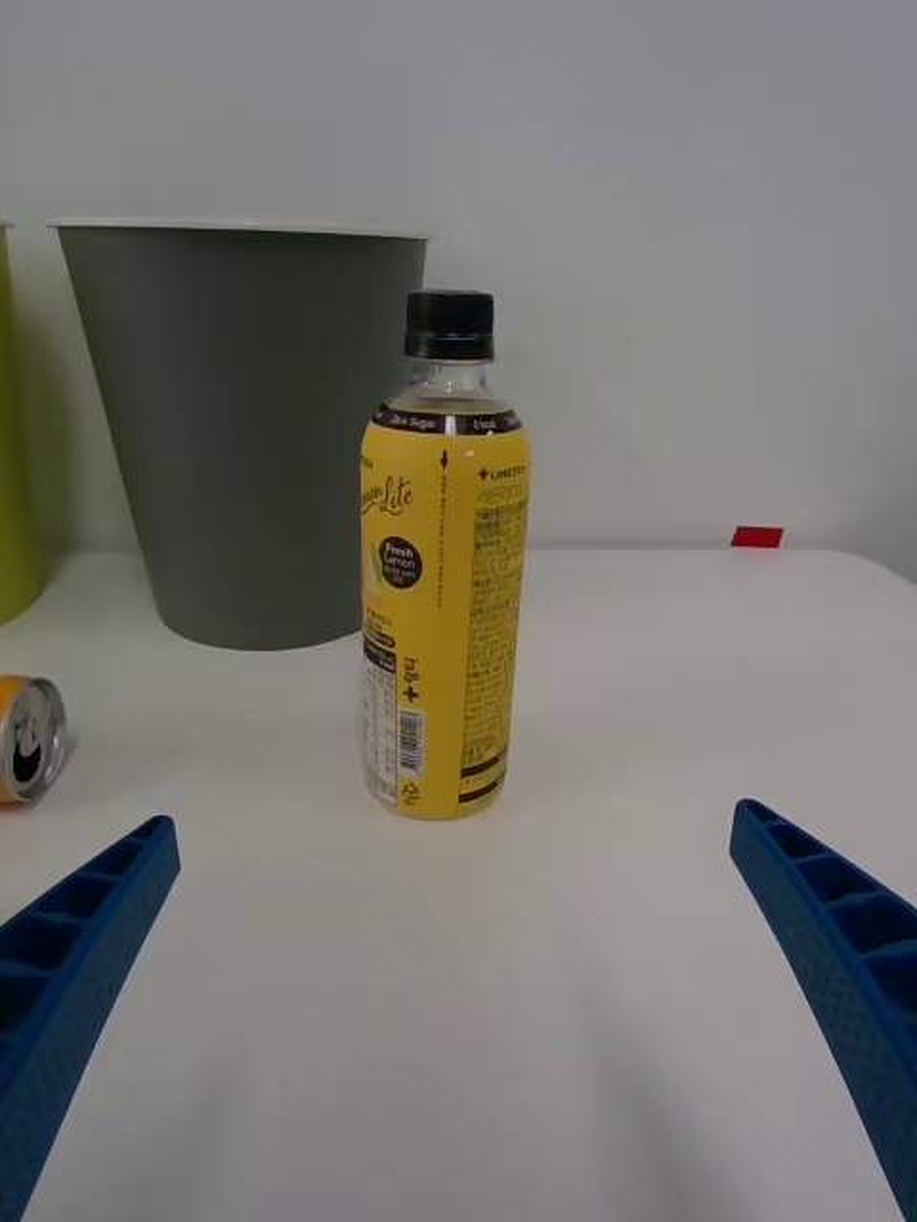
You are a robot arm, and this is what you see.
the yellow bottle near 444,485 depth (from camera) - 25.2 centimetres
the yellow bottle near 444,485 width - 5.9 centimetres
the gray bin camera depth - 37.4 centimetres
